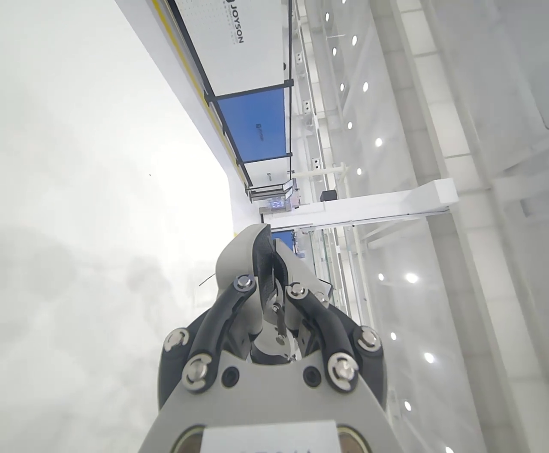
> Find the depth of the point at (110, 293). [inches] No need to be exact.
8 inches from the camera.
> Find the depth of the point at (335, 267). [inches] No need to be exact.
193 inches from the camera.
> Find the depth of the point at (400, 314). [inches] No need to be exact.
144 inches from the camera.
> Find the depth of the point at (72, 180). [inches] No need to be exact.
7 inches from the camera.
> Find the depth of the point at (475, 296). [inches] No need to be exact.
95 inches from the camera.
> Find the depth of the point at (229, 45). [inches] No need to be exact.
62 inches from the camera.
